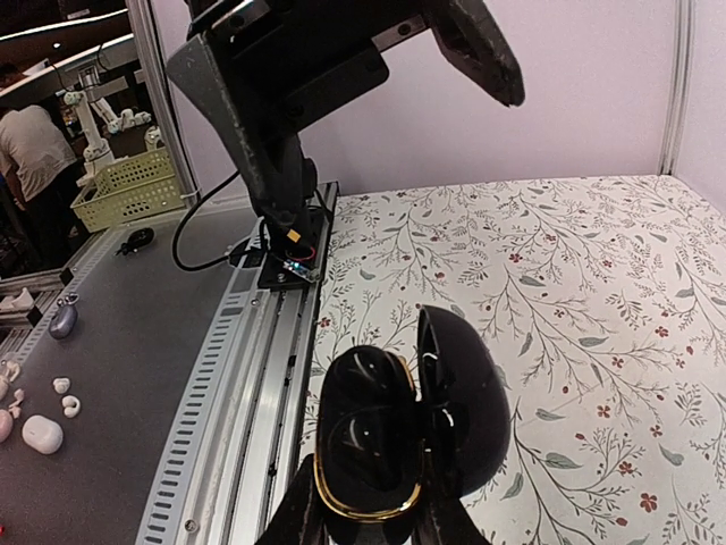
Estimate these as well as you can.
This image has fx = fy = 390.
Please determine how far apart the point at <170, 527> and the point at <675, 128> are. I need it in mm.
1025
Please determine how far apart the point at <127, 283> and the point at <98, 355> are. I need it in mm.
161
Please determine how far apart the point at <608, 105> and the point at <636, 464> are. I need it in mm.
662
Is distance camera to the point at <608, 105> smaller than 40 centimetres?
Nope
